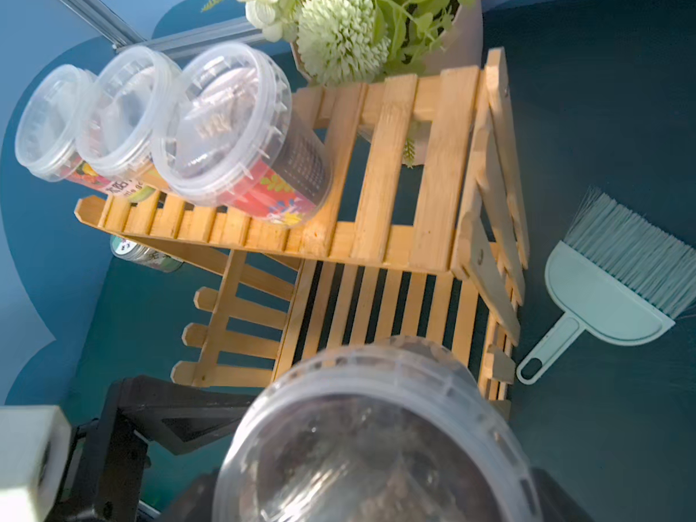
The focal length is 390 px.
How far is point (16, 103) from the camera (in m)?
0.630
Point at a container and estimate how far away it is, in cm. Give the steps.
Pixel: (236, 151)
Edge pixels: (220, 204), (284, 75)
Size in pixels = √((284 - 220)² + (204 - 75)²) = 144 px
True size ≈ 5.8 cm
Depth = focal length × true size / size in pixels = 390 × 5.8 / 144 = 15.7 cm
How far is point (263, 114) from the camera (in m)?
0.157
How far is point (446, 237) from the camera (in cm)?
17.9
